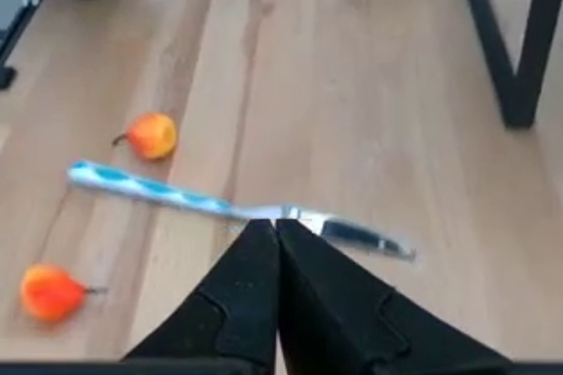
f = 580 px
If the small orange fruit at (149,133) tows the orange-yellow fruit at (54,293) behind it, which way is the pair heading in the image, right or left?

right

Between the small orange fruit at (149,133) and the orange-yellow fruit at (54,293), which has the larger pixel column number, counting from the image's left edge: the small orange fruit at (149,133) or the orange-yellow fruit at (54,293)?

the small orange fruit

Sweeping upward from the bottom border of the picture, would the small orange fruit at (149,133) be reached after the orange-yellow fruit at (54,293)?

yes

